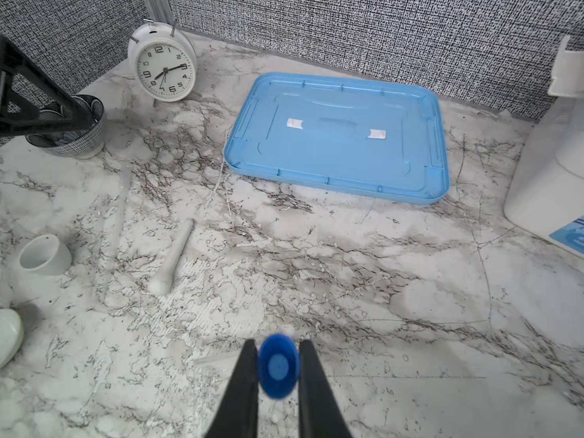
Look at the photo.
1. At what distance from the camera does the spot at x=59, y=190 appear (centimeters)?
Around 39.1 cm.
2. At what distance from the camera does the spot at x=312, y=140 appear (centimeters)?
Around 43.1 cm.
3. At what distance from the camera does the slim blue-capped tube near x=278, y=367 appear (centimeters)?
Around 8.8 cm.
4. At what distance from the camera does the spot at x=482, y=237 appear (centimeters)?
Around 35.2 cm.
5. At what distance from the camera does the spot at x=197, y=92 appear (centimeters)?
Around 50.9 cm.
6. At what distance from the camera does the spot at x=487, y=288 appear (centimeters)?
Around 32.0 cm.
